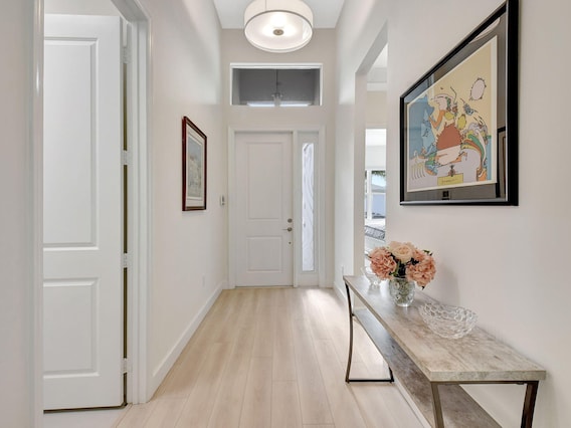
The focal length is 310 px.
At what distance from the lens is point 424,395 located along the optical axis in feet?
4.15

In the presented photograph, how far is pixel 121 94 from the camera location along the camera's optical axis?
5.87 ft

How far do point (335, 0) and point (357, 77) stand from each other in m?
1.28

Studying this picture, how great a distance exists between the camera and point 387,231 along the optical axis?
7.25 feet

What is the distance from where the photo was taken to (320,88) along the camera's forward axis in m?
4.38

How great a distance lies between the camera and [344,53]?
3703 millimetres

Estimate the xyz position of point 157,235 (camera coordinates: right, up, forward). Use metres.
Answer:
(-0.83, -0.14, 1.99)

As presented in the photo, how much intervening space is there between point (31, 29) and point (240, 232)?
140 inches

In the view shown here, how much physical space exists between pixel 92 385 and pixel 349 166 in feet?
9.55

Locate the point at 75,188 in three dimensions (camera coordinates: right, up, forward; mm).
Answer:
(-1195, 146, 1748)

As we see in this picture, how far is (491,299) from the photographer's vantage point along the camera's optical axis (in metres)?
1.13

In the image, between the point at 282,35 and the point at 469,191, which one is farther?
the point at 282,35

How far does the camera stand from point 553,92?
863 mm

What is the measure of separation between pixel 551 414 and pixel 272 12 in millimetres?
2980

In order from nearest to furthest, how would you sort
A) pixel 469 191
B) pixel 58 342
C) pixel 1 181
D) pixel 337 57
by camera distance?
pixel 1 181, pixel 469 191, pixel 58 342, pixel 337 57

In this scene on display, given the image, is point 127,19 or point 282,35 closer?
point 127,19

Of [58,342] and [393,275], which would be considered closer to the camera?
[393,275]

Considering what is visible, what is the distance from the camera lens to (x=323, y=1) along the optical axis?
3.72 m

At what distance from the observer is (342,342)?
8.66 ft

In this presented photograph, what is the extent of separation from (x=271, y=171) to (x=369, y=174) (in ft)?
16.7

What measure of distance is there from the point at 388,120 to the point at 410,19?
1.98 feet

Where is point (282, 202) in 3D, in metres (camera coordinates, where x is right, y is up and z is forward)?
(-0.03, 0.17, 4.40)

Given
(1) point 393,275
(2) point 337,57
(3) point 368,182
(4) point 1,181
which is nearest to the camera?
(4) point 1,181
